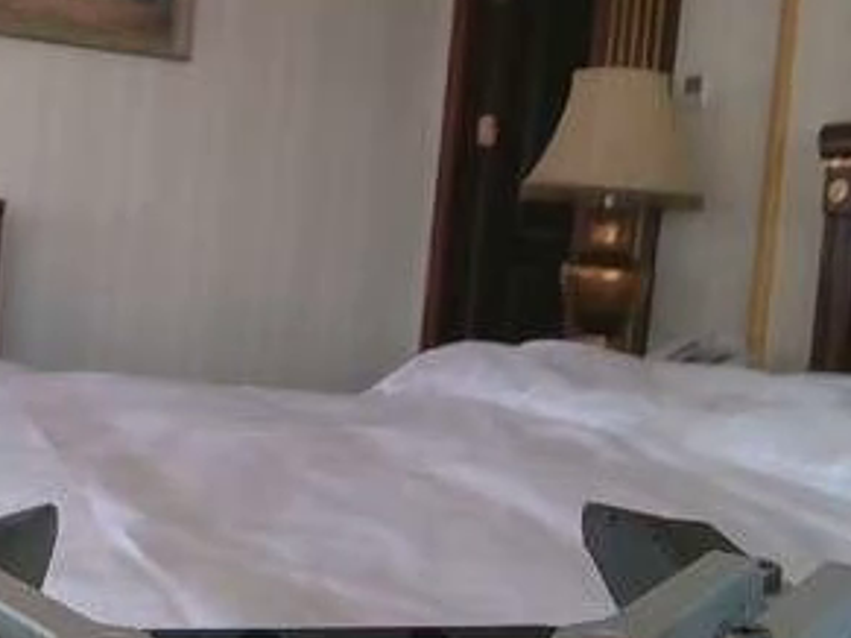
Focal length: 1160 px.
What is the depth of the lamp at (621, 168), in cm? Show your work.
Actual size: about 58.7 cm
Edge pixels: (561, 296), (666, 74)
Apparent size = sqrt((666 - 561)^2 + (296 - 74)^2) = 246 px
Depth = focal length * actual size / apparent size = 1160 * 58.7 / 246 = 276.8 cm
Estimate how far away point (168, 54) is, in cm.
370.7
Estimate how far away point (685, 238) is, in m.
2.891
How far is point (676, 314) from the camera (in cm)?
289.9
